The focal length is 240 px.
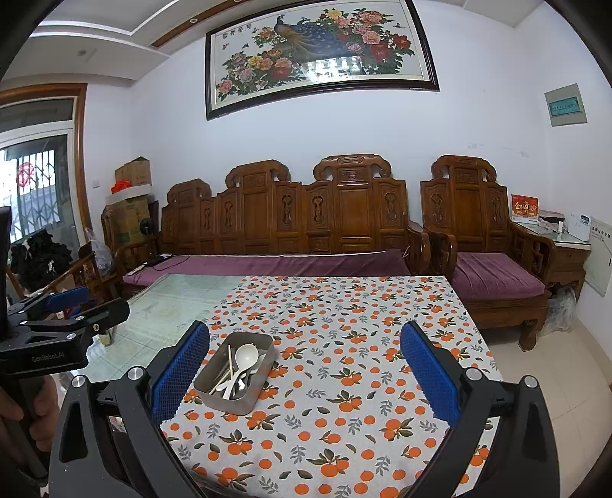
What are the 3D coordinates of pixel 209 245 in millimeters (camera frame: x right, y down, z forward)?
(-785, -104, 1835)

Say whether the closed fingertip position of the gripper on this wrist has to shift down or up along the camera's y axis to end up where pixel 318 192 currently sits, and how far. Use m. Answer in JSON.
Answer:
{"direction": "up", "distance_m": 0.485}

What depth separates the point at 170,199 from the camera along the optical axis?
6.286 ft

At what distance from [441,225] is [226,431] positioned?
1.568 m

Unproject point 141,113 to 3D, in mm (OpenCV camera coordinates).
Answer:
(-1781, -1578, 1747)

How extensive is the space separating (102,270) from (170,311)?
4.486ft

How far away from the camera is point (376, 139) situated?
4.560 ft

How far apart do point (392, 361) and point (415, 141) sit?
142.8 cm

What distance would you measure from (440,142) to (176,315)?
1.784m

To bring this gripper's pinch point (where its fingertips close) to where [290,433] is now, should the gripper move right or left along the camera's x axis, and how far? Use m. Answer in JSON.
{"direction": "left", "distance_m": 0.026}

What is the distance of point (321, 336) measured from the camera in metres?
0.603

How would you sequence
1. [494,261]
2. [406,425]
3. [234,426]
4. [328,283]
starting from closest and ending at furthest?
1. [406,425]
2. [234,426]
3. [328,283]
4. [494,261]

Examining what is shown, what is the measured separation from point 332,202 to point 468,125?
3.859ft

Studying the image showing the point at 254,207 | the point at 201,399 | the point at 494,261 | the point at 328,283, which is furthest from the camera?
the point at 254,207

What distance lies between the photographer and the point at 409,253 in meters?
1.232

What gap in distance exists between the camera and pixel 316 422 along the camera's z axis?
0.354m

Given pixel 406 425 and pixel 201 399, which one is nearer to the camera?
pixel 406 425

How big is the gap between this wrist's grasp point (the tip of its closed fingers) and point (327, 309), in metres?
0.614

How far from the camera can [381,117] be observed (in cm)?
132.9

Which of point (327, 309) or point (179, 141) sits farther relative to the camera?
point (179, 141)

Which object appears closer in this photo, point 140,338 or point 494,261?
point 140,338

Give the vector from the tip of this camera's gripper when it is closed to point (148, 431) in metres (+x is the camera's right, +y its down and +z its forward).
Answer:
(-0.046, 0.013, -0.087)

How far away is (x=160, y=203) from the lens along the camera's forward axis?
2019 mm

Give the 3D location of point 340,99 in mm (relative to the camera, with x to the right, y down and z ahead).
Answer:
(250, -1098, 1354)

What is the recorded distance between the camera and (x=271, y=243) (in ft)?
5.504

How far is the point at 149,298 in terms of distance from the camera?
2.932 feet

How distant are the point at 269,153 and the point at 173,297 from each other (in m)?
1.223
